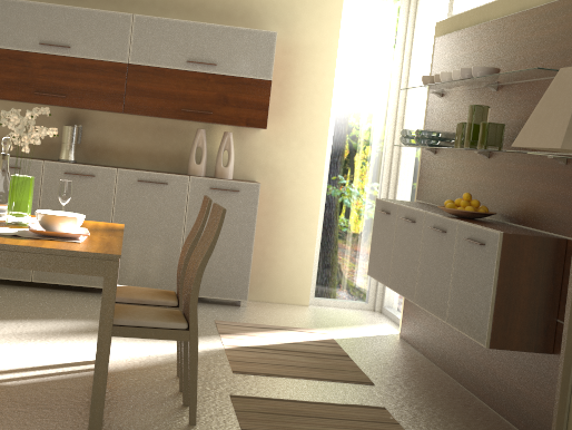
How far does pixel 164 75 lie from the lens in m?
7.79

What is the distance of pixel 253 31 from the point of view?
7868 mm

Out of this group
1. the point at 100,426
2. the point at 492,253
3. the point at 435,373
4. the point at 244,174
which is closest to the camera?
the point at 100,426

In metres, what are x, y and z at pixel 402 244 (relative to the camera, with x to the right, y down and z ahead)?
(0.75, 0.19, 6.44)

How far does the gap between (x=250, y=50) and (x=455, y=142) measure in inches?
96.1

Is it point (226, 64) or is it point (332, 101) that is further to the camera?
point (332, 101)

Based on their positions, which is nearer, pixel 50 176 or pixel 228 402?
pixel 228 402

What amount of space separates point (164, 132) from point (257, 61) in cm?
99

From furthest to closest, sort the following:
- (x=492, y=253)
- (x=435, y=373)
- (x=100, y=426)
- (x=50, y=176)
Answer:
1. (x=50, y=176)
2. (x=435, y=373)
3. (x=492, y=253)
4. (x=100, y=426)

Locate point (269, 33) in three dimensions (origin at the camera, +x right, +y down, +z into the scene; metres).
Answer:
(-0.13, -1.45, 7.89)

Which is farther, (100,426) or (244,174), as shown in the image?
(244,174)

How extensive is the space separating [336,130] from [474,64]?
223 centimetres

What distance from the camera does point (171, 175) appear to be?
310 inches

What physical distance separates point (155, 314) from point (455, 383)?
2.33 m

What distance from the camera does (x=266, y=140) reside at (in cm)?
830

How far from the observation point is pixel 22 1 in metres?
7.58

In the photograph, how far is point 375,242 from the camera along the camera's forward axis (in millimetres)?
7121

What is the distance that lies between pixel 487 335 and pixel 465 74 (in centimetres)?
180

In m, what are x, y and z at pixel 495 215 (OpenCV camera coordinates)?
(1.22, 0.00, 5.82)

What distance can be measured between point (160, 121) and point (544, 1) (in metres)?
3.65

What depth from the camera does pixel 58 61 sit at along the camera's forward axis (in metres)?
7.66

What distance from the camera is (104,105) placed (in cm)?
774

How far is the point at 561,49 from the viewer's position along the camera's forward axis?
514 centimetres
